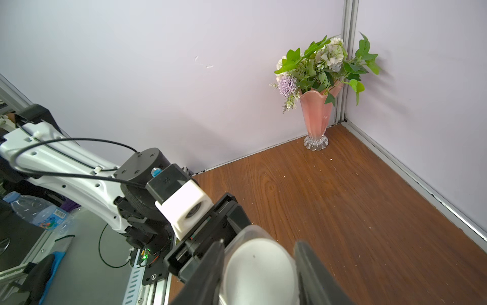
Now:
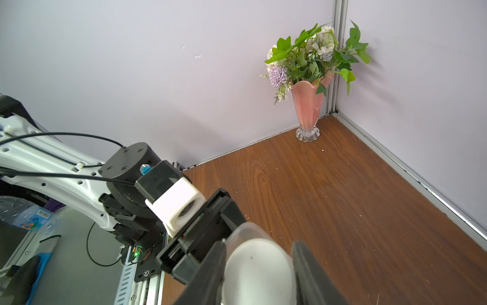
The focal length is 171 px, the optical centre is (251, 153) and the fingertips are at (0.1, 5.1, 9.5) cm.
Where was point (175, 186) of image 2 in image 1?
[183, 188]
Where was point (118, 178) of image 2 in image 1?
[131, 180]
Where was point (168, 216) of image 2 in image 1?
[175, 217]
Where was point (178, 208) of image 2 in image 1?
[185, 209]
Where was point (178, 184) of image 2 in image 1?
[186, 186]
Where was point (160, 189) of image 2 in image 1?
[168, 191]
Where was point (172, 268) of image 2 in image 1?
[178, 270]
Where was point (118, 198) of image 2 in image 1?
[131, 201]
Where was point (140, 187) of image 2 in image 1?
[151, 188]
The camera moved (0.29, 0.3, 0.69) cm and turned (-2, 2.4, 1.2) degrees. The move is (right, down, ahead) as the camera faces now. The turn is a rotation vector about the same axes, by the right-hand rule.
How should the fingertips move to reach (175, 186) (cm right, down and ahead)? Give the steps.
Same point in image 1: (183, 188)
Lens distortion: small
Corrected for the turn = (183, 188) rotated by (2, -2.4, -1.2) degrees = (176, 184)
Shift in y = 184 - 186 = -2 px, too small to triangulate
Depth by eye: about 15.6 cm
Right of the camera: about -7.0 cm
Down from the camera: about 2.8 cm
Offset = (right, down, depth) - fingertips = (-7.0, 2.8, 15.6) - (0.1, 5.1, 9.5) = (-7.1, -2.3, 6.1) cm
Would closing now pinch that exact spot? no
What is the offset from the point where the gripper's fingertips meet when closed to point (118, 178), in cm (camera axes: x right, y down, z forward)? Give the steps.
Same point in image 1: (131, 180)
Lens distortion: small
Corrected for the turn = (131, 180) rotated by (2, -2.4, -1.2) degrees = (121, 177)
Shift in x = 121 - 118 = 3 px, too small to triangulate
Depth by eye: about 23.4 cm
Right of the camera: about -18.4 cm
Down from the camera: about 3.2 cm
Offset = (right, down, depth) - fingertips = (-18.4, 3.2, 23.4) - (0.1, 5.1, 9.5) = (-18.5, -1.9, 13.9) cm
Would closing now pinch that exact spot? no
